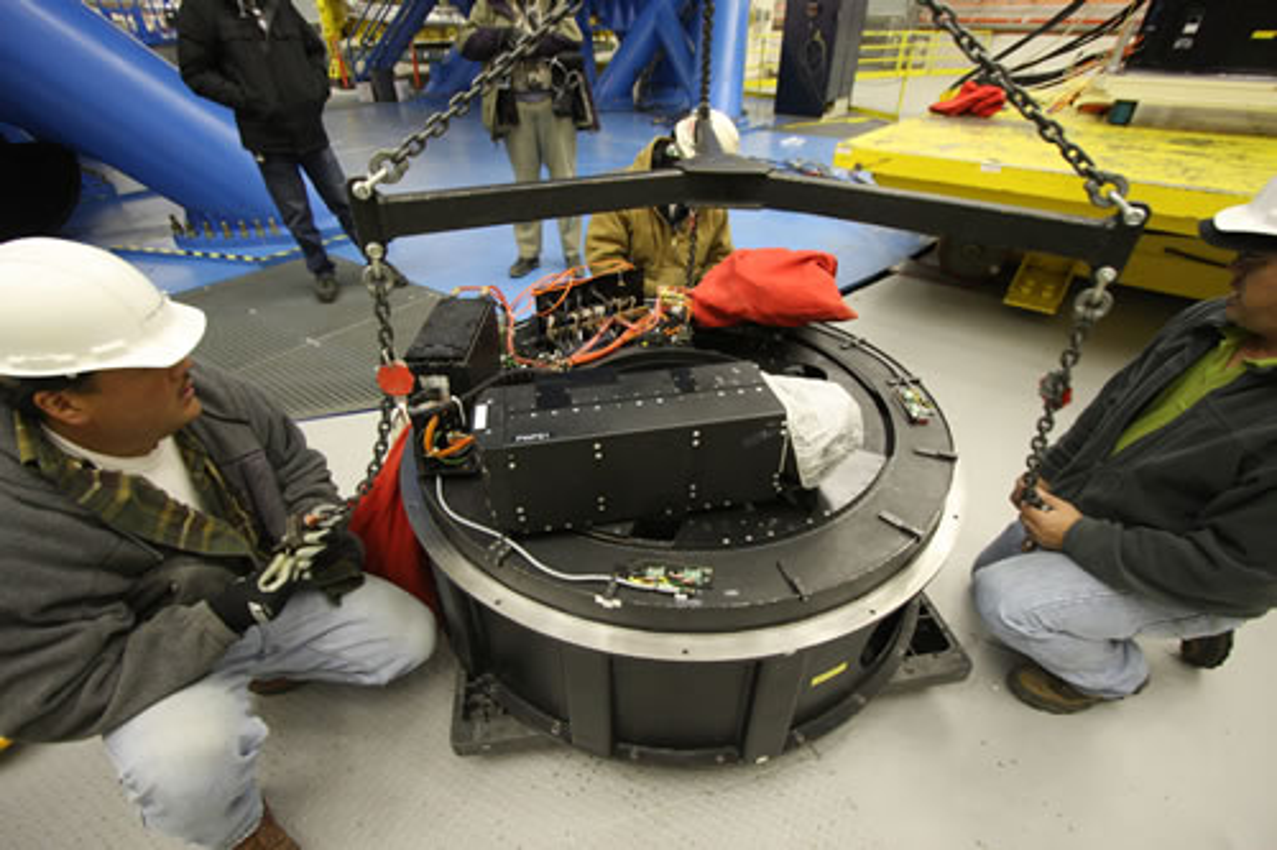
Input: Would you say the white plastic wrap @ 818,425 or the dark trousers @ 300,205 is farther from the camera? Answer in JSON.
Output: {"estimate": "dark trousers"}
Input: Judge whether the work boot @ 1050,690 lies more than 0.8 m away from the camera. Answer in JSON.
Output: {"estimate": true}
